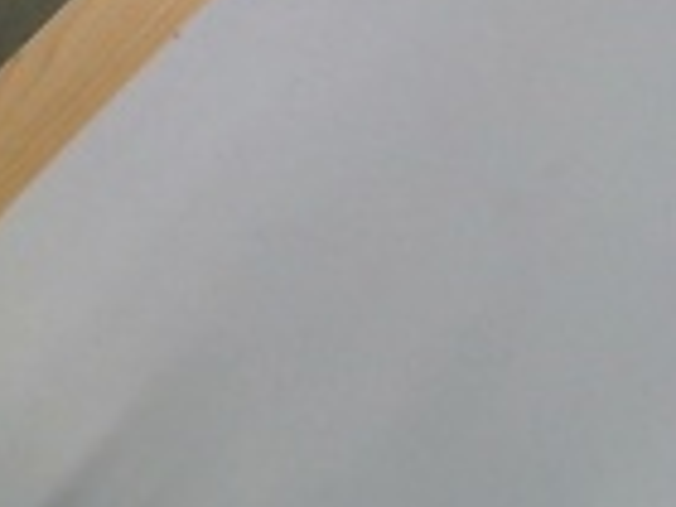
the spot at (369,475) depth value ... 10.9 inches
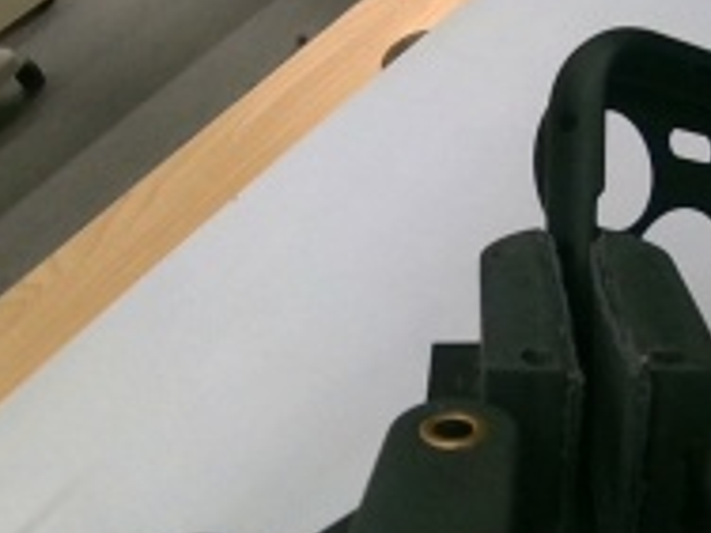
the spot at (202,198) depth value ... 19.7 inches
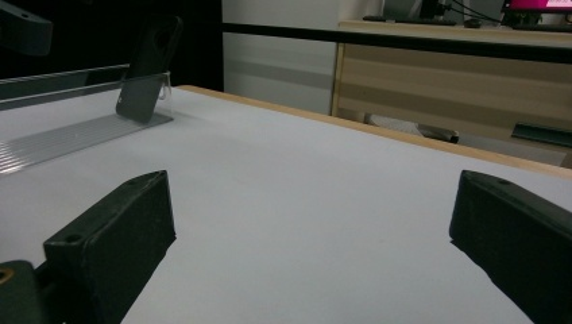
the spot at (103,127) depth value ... 14.5 inches
